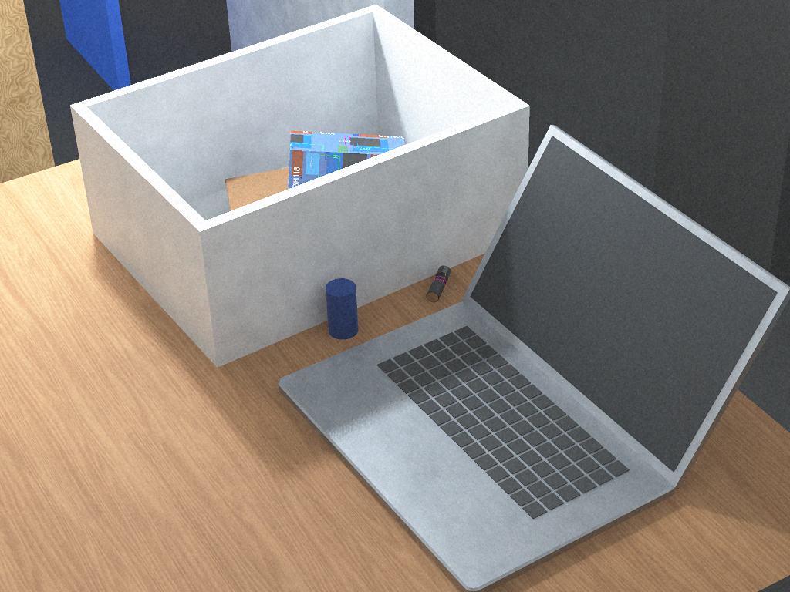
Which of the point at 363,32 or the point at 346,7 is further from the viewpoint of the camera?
the point at 346,7

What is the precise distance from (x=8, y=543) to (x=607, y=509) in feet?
1.781

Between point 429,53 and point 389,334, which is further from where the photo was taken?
point 429,53

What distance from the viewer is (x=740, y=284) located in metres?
1.398

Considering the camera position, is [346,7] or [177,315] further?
[346,7]

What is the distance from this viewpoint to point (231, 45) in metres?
4.089

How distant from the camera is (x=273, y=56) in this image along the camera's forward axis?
180.1 cm

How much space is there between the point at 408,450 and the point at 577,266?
0.254m

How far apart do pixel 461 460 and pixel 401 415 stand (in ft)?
0.282

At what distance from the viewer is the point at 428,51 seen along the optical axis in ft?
5.825

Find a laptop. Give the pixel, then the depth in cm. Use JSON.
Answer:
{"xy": [549, 374], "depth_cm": 155.0}

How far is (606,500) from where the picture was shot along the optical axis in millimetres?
1409

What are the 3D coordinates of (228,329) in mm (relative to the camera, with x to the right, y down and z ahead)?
(-169, 34, 1578)

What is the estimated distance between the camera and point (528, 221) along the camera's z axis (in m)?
1.597

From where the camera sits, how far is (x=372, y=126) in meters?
1.941

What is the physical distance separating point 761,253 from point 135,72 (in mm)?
1713

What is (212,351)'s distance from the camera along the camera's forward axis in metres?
1.590

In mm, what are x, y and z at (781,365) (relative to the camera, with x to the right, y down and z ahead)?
(743, 134, 2983)
